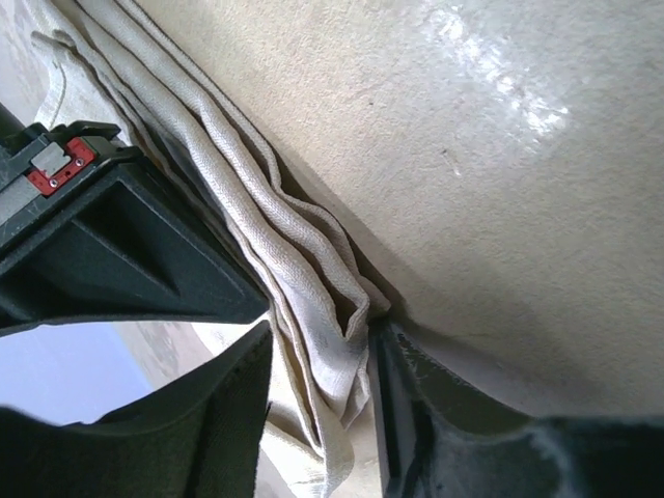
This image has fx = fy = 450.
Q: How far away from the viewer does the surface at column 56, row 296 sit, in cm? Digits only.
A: 16.3
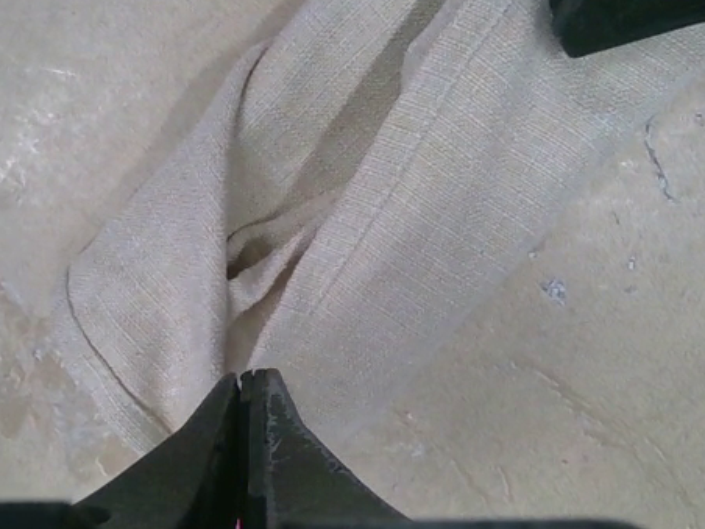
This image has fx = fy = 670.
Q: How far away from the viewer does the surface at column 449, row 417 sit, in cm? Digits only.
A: 21.1
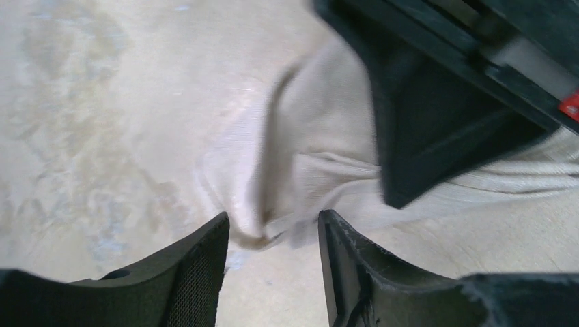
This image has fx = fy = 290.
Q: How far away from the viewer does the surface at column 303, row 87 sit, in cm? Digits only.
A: 17.3
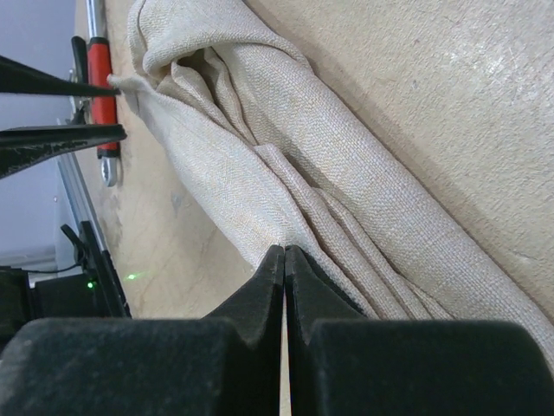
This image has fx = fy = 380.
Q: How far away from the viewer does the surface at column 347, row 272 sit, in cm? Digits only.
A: 12.3
